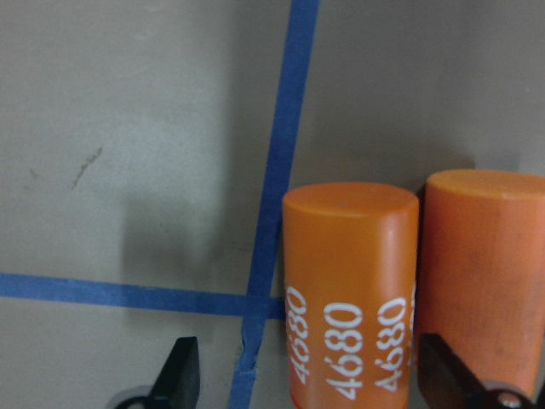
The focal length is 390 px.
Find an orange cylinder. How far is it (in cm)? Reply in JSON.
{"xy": [351, 232], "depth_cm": 12.0}
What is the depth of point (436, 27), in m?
0.151
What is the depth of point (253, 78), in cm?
14.5
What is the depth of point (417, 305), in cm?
16.4
